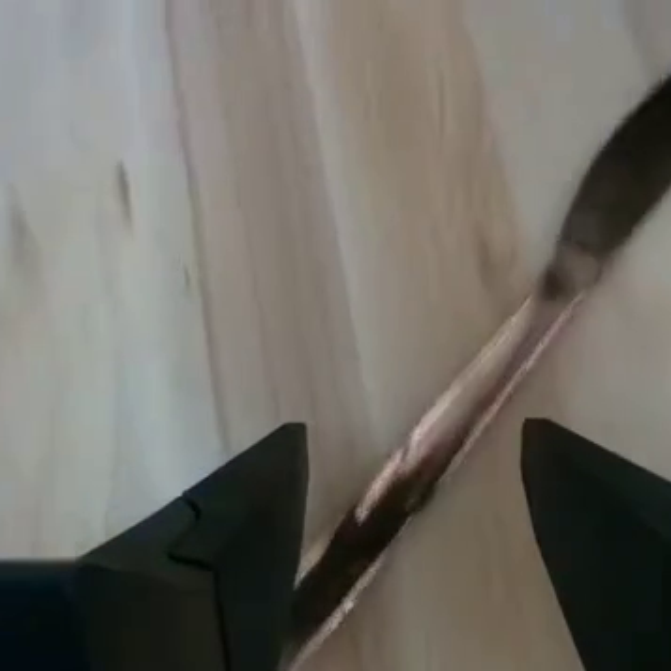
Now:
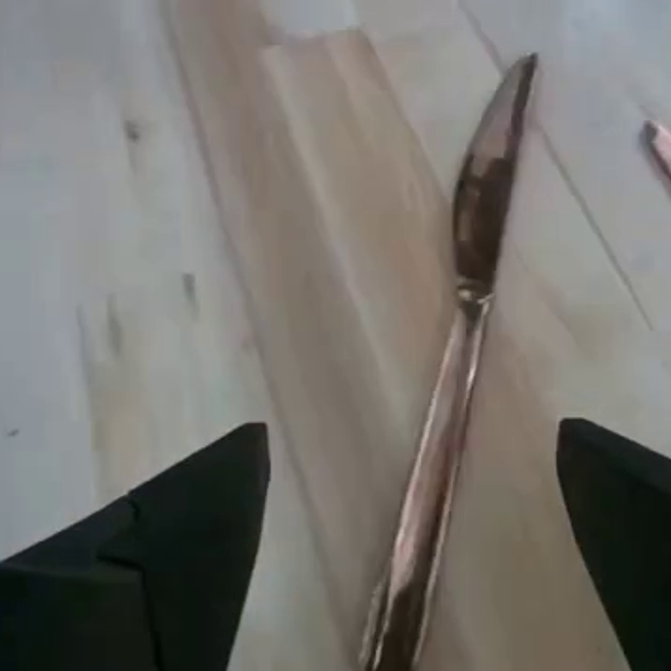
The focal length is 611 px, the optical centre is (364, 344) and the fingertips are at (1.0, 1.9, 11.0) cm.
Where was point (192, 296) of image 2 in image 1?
[125, 195]
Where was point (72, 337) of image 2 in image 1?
out of view
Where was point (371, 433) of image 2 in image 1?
[331, 425]
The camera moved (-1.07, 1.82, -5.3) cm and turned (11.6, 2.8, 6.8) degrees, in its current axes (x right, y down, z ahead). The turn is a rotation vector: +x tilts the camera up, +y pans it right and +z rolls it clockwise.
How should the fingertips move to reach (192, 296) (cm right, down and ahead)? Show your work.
In image 1: (125, 195)
Lens distortion: small
With the camera's turn undone = (125, 195) rotated by (-11.6, -2.8, -6.8) degrees = (87, 350)
Shift in x = 87 − 192 = -105 px
Pixels from centre = 87 − 364 = -277 px
Depth = (focal length × move right − pixels from centre × move ahead) ÷ shift = (611 × (-1.07) − (-277) × (-5.3)) ÷ (-105) = (-653.77 − 1468.1) ÷ (-105) = -2121.87 ÷ (-105) = 20.2 cm
Right of the camera = (x − centre x) × depth ÷ focal length = (192 − 364) × 20.2 ÷ 611 = -5.7 cm
Down from the camera = (y − centre y) × depth ÷ focal length = (296 − 344) × 20.2 ÷ 611 = -1.6 cm
Offset = (right, down, depth) − fingertips = (-5.7, -1.6, 20.2) − (1.0, 1.9, 11.0) = (-6.7, -3.5, 9.2) cm
Is that point where the fingertips would close? no
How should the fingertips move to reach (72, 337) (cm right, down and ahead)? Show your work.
In image 1: out of view, so can't triangulate
Depth by eye ≈ 19.6 cm
Right of the camera = (x − centre x) × depth ÷ focal length = (72 − 364) × 19.6 ÷ 611 = -9.4 cm
Down from the camera = (y − centre y) × depth ÷ focal length = (337 − 344) × 19.6 ÷ 611 = -0.2 cm
Offset = (right, down, depth) − fingertips = (-9.4, -0.2, 19.6) − (1.0, 1.9, 11.0) = (-10.4, -2.1, 8.6) cm
Is that point where the fingertips would close? no
